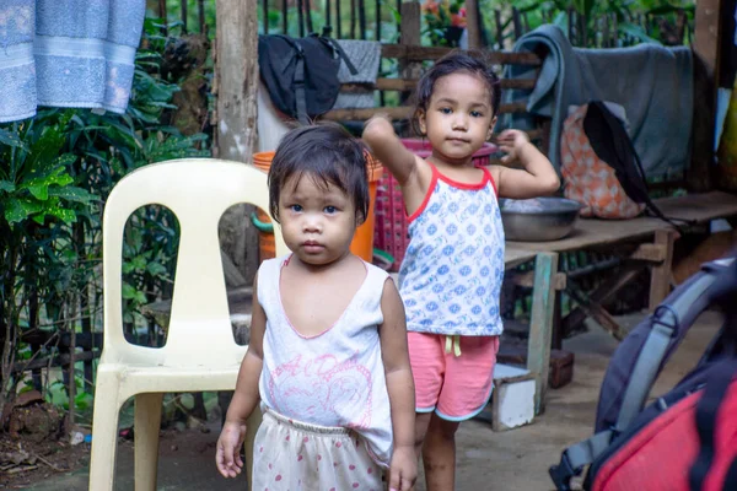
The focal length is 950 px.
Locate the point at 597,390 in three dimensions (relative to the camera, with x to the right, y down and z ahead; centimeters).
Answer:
(112, 71, 464)

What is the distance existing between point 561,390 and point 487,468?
45.6 inches

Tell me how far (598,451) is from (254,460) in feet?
2.76

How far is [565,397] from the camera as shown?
456cm

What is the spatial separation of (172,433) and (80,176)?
115cm

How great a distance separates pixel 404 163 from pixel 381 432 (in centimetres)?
83

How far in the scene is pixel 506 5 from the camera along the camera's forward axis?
7.64 metres

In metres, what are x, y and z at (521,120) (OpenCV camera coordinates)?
(0.86, -0.70, 5.35)

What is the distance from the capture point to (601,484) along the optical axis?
150cm

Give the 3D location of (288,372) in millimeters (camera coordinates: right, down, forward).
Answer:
(-173, 273, 2033)

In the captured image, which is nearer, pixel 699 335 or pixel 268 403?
pixel 268 403

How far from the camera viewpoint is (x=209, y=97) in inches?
155

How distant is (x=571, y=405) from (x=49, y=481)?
7.64 feet

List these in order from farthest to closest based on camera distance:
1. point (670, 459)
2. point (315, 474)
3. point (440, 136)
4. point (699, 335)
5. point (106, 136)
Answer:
point (699, 335) → point (106, 136) → point (440, 136) → point (315, 474) → point (670, 459)

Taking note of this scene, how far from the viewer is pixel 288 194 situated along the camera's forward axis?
2.04m

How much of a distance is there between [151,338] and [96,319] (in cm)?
43

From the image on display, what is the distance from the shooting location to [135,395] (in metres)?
2.73

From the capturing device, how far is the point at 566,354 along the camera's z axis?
4.77 meters

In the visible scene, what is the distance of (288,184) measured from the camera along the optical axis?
2.04m

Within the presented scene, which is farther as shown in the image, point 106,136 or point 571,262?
point 571,262

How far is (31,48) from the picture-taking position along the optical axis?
9.01ft

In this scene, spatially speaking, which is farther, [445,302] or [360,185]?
[445,302]

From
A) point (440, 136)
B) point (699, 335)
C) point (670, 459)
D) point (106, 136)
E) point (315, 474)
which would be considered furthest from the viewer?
point (699, 335)
